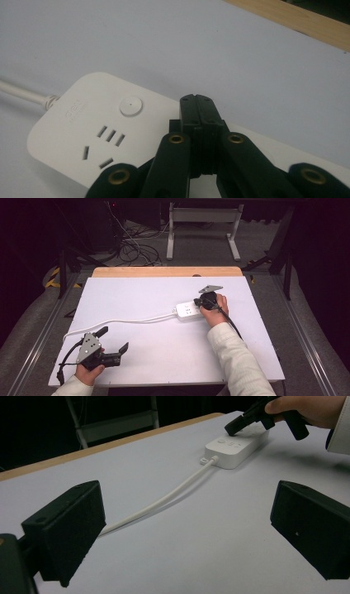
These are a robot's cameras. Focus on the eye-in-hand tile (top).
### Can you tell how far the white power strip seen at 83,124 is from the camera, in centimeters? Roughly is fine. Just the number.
11

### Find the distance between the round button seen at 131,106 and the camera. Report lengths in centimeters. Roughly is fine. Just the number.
11

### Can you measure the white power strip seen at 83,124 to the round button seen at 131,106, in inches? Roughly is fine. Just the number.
1

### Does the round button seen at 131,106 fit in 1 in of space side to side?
yes

